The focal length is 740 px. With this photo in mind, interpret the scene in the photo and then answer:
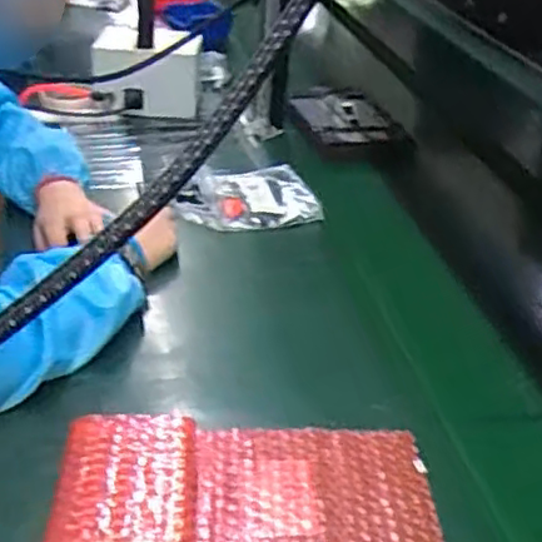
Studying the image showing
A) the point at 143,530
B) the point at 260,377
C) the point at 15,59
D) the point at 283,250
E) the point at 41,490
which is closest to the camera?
the point at 143,530

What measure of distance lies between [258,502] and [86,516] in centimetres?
12.0

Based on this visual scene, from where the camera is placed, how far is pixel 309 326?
0.771 m

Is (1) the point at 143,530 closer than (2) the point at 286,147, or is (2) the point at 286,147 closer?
(1) the point at 143,530

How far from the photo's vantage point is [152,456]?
0.535 metres

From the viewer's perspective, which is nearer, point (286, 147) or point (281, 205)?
point (281, 205)

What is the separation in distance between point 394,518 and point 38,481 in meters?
0.257

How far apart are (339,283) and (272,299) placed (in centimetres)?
7.4

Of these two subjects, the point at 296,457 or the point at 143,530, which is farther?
the point at 296,457

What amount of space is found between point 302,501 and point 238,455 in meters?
0.064

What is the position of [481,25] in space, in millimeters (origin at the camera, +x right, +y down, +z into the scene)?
(540, -629, 1916)

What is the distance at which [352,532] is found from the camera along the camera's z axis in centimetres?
51.2

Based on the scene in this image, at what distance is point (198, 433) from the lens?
22.80 inches

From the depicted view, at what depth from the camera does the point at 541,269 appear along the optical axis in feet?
5.075

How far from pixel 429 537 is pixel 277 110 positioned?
687 millimetres

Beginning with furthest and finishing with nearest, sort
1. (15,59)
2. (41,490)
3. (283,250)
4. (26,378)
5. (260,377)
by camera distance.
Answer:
(15,59)
(283,250)
(260,377)
(26,378)
(41,490)

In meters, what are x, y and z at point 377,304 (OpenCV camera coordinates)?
(0.111, 0.035, 0.771)

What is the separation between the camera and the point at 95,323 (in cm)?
63.3

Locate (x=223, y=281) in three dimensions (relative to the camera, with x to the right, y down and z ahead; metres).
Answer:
(-0.051, 0.011, 0.797)

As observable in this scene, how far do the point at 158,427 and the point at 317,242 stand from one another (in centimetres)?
35.2

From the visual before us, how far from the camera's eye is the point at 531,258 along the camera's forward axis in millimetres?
1562

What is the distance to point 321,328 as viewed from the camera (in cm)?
76.5

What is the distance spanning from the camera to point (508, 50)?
1960 millimetres
